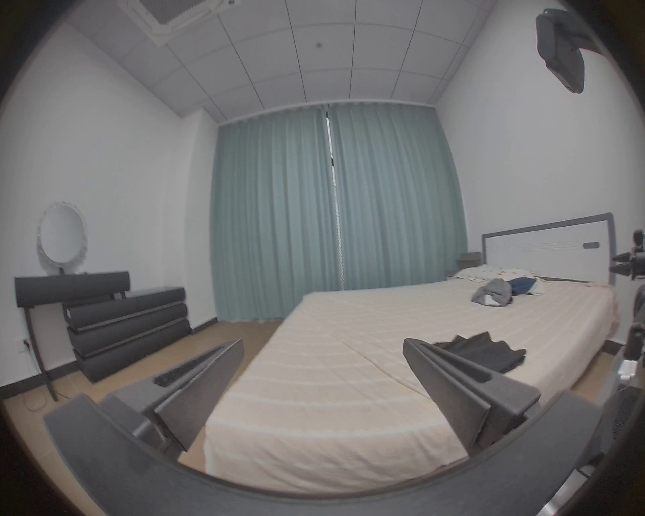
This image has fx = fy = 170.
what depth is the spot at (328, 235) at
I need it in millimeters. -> Around 1942 millimeters.
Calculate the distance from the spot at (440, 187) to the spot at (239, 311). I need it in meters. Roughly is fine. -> It comes to 3.00 meters.
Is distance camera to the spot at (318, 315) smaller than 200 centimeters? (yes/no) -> Yes.
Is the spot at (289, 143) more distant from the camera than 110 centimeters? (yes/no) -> Yes.
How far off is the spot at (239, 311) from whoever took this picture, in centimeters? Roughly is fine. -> Estimated at 204 centimeters.
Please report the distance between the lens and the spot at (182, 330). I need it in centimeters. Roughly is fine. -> I'd estimate 147 centimeters.
